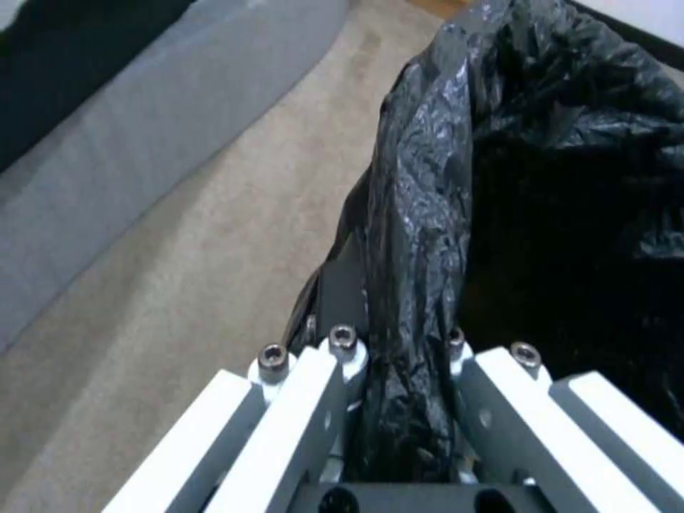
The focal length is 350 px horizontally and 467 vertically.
What distance is the crumpled liner near column 428, row 178 from the camera at? Use a full sentence. If it isn't there, say "N/A". The crumpled liner near column 428, row 178 appears at a camera distance of 0.11 meters.
Any idea how far point column 531, row 442 is from point column 172, row 289? Use a full sentence. Point column 172, row 289 lies at a distance from point column 531, row 442 of about 0.51 meters.
Depth comparison between point column 309, row 256 and point column 449, row 188: which is farther? Use a full sentence. Of point column 309, row 256 and point column 449, row 188, the more distant from the viewpoint is point column 309, row 256.
